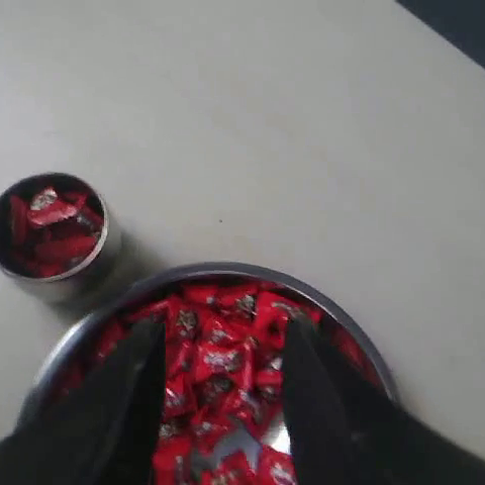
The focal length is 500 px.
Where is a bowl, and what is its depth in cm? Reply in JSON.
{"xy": [67, 285], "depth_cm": 28.7}
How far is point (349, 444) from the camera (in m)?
0.07
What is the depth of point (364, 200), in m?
0.39
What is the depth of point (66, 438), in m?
0.07
